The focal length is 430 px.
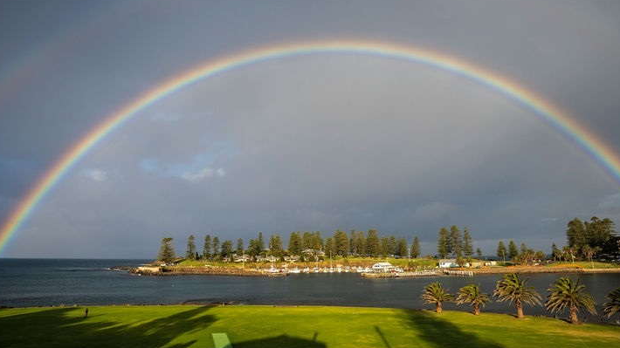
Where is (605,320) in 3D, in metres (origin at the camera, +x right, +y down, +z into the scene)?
(47.75, 23.77, 67.98)

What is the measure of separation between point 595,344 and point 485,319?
15.3 metres

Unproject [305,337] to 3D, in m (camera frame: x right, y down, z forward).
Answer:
(-0.40, 16.29, 42.77)

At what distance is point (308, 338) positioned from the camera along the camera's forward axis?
1666 inches

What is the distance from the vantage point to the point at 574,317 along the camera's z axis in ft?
161

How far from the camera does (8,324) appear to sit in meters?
48.8

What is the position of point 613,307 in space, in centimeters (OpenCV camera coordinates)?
(3460, 1529, 4793)

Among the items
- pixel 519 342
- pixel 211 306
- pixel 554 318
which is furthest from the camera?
pixel 211 306

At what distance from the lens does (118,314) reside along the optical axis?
192 feet

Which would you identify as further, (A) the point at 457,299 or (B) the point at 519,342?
(A) the point at 457,299

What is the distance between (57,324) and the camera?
49086mm

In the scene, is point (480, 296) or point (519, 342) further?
point (480, 296)

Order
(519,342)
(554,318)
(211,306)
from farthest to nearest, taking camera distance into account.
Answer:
1. (211,306)
2. (554,318)
3. (519,342)

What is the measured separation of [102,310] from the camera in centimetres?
6191

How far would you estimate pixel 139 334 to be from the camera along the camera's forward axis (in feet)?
146

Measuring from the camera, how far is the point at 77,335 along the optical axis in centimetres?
4326

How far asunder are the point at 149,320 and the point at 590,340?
158 feet

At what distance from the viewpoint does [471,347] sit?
125 feet

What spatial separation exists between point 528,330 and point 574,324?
24.0 ft

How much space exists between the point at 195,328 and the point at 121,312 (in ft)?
58.8

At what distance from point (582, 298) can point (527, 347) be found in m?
18.1

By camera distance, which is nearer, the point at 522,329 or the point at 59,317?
the point at 522,329

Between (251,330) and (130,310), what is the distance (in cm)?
2597
